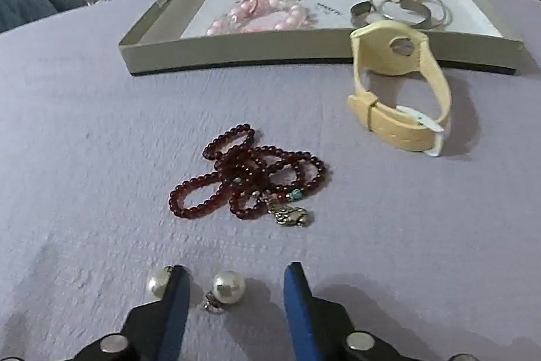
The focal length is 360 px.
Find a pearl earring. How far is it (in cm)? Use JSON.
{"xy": [226, 291], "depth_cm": 13.5}
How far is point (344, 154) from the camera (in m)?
0.173
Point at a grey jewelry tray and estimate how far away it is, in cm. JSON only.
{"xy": [156, 44], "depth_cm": 23.7}
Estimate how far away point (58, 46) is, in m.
0.363
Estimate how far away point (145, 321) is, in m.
0.088
